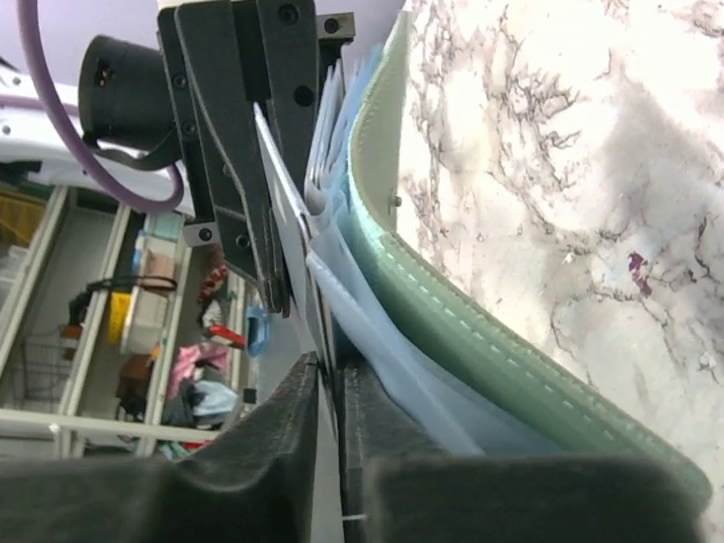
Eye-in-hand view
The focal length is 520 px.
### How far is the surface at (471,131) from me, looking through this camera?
About 0.438 metres

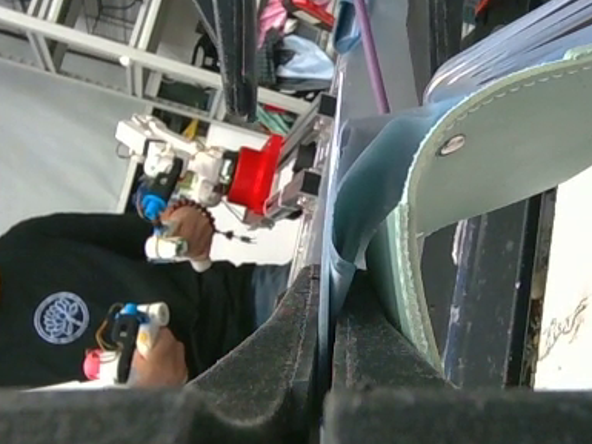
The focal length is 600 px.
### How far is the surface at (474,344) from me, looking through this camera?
About 0.341 metres

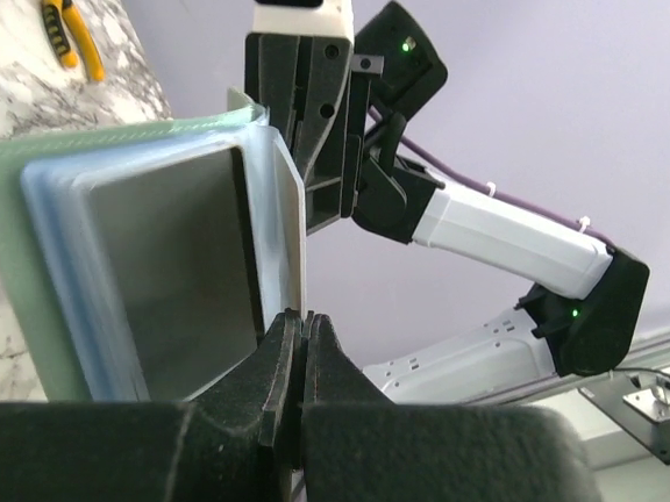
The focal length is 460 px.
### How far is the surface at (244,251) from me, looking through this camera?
About 0.172 metres

